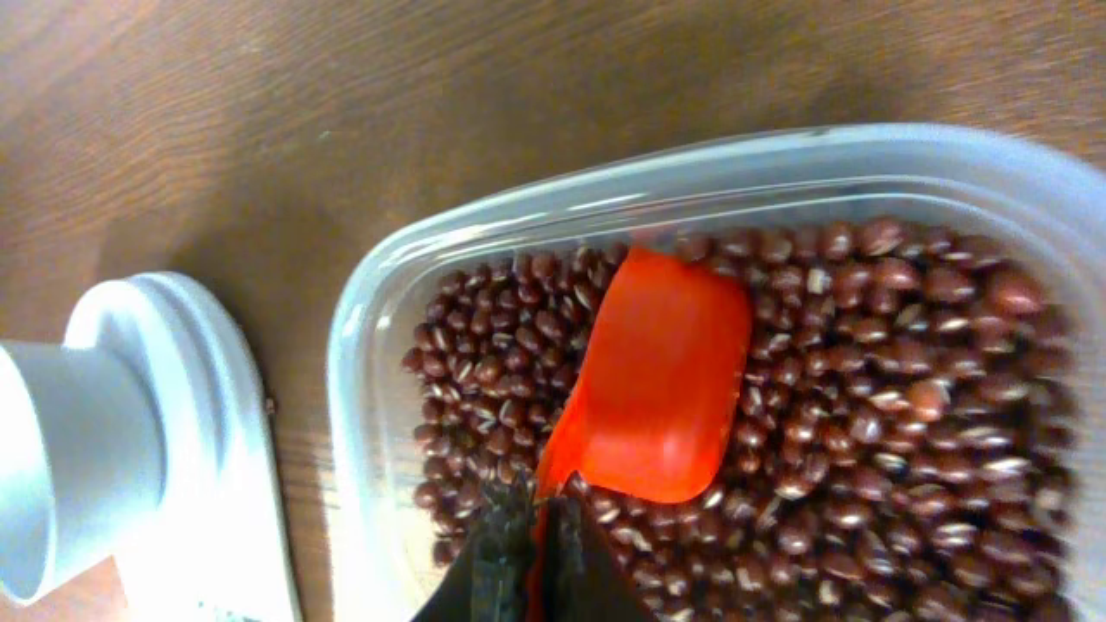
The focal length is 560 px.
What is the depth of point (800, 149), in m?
0.085
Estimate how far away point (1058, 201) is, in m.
0.071
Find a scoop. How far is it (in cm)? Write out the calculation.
Location: (640, 437)
Opposite edges: (618, 492), (705, 270)
Size in the image = √((705 - 618)² + (492 - 270)²) = 238 px
True size ≈ 4.7 cm
Distance = focal length × true size / size in the image = 560 × 4.7 / 238 = 11.1 cm
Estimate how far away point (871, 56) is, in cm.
14.2
